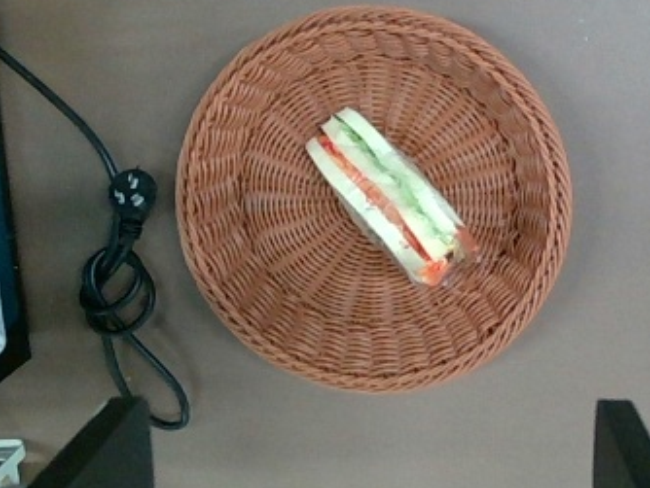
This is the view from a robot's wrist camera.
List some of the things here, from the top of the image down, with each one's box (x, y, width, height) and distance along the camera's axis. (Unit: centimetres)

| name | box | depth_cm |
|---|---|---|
| brown wicker basket | [177, 6, 395, 387] | 60.7 |
| wrapped sandwich | [307, 109, 170, 177] | 52.1 |

